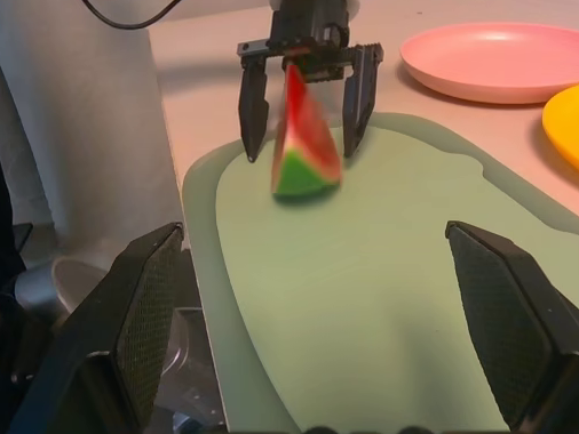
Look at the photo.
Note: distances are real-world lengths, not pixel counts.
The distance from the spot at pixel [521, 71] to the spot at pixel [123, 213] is 1039 millimetres.
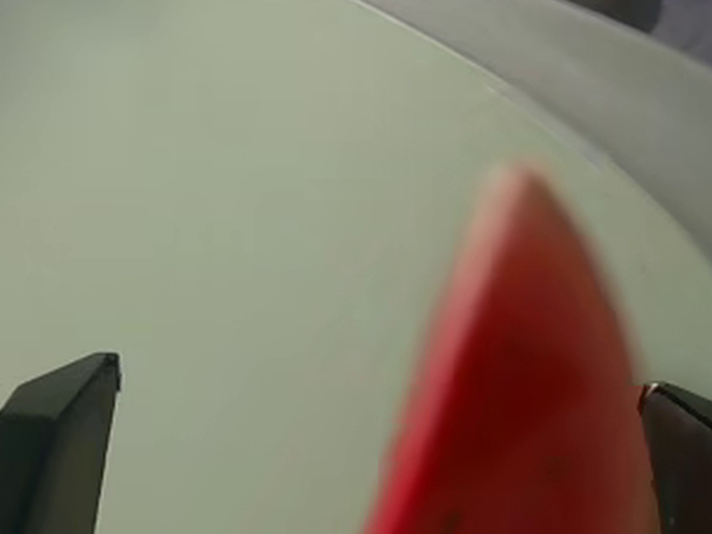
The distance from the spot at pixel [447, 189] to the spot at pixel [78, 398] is 109 millimetres.
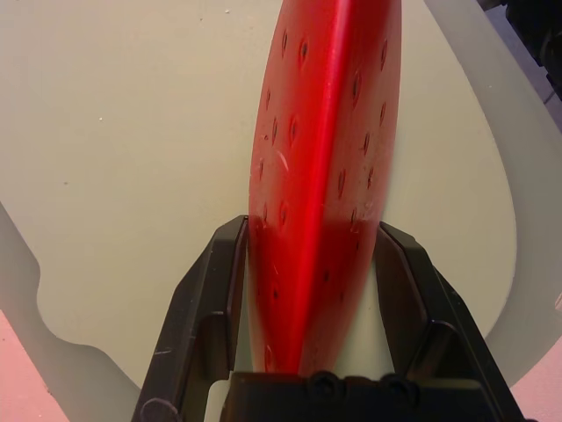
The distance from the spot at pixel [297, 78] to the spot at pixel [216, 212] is 74 millimetres.
